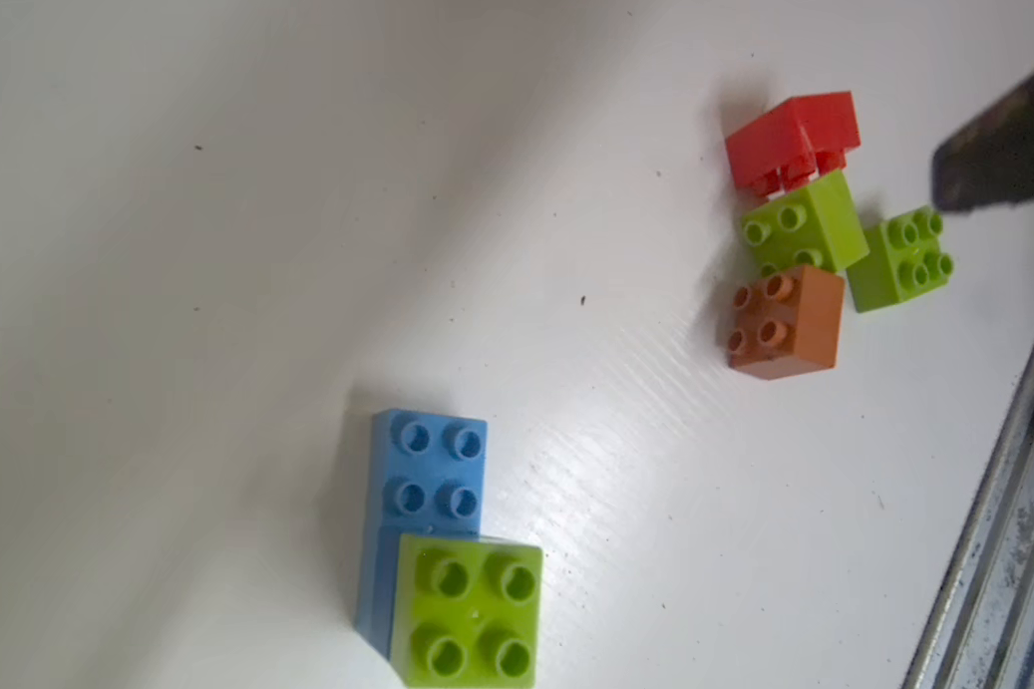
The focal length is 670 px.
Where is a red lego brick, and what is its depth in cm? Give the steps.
Position in the image: (804, 137)
Edge pixels: (779, 106), (811, 180)
Size in the image = √((811 − 779)² + (180 − 106)²) = 81 px
Physical size ≈ 2.7 cm
Distance = focal length × physical size / size in the image = 670 × 2.7 / 81 = 22.3 cm
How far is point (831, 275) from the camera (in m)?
0.235
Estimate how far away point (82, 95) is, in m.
0.182
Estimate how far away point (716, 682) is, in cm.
25.0
